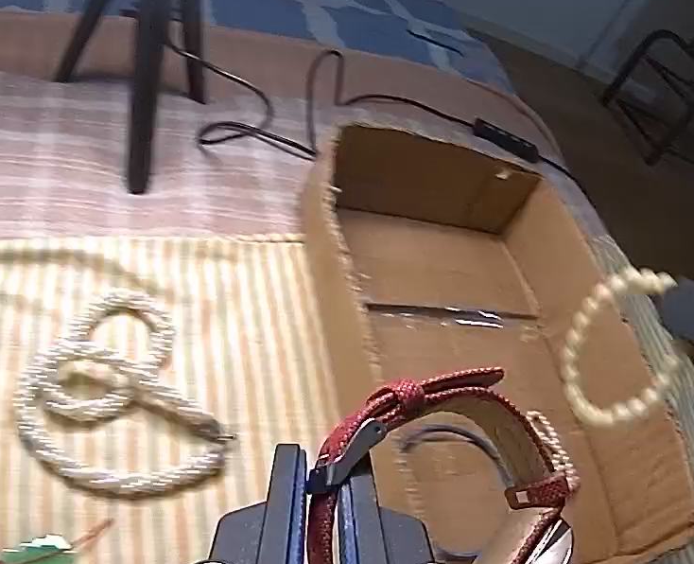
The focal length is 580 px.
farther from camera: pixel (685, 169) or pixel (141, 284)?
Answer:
pixel (685, 169)
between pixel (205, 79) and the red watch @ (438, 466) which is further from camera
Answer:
pixel (205, 79)
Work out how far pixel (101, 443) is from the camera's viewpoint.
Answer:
226 mm
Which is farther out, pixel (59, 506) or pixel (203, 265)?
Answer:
pixel (203, 265)
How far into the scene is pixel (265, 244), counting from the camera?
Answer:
334 mm
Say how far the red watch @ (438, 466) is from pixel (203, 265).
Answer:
160 mm
